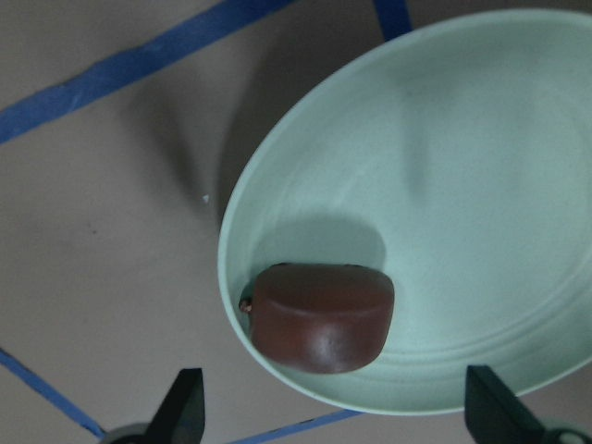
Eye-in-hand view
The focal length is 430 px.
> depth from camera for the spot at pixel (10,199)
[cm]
17.8 cm
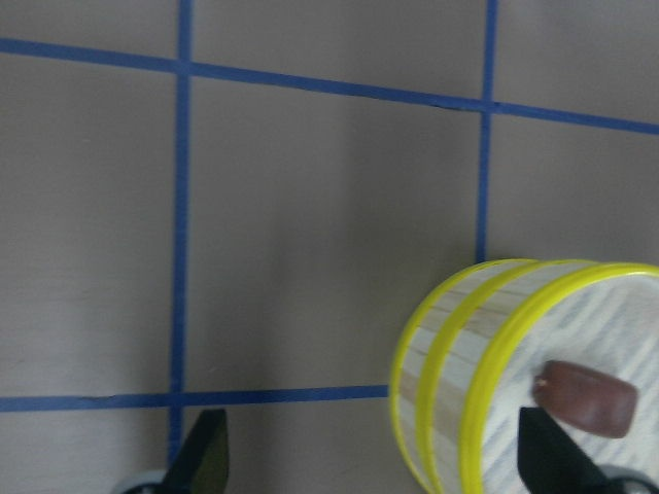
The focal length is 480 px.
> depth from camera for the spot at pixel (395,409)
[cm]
36.9 cm
